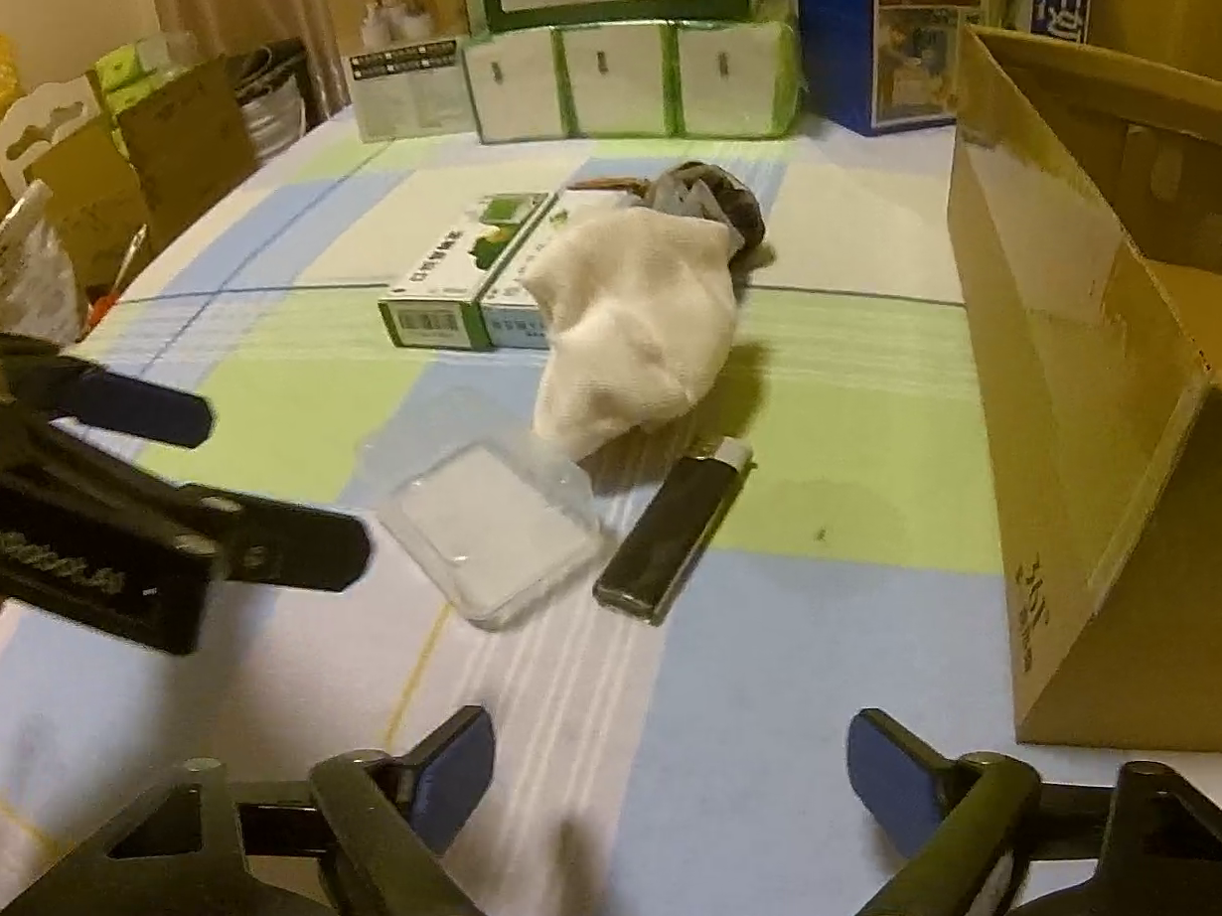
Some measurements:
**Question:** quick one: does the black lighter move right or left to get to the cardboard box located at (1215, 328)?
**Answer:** Right

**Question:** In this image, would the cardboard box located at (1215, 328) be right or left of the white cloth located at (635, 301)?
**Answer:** Right

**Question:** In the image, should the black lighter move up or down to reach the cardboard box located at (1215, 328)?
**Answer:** Up

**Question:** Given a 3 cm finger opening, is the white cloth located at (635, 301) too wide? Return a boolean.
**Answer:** True

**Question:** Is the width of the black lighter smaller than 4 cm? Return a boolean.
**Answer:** True

